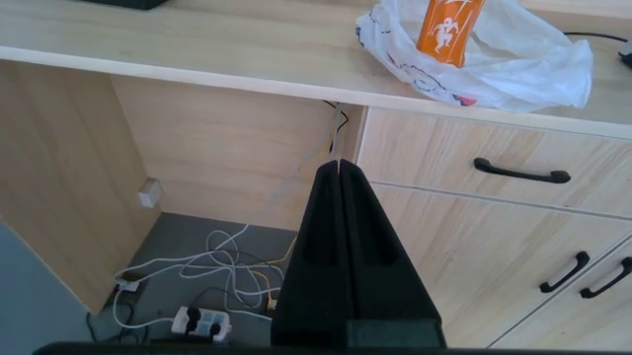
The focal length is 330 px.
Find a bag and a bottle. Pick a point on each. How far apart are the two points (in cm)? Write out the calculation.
Bag: at (525, 74), depth ≈ 34.7 cm
Bottle: at (439, 35), depth ≈ 40.9 cm
Gap across the image ≈ 9.6 cm
Depth gap = 40.9 - 34.7 = 6.2 cm
Distance = √(gap across the image² + depth gap²) = √(9.6² + 6.2²) = 11.4 cm
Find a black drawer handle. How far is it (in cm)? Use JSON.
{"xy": [560, 177], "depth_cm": 46.0}
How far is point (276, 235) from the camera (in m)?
1.380
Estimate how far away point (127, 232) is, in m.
1.207
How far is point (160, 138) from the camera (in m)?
1.131
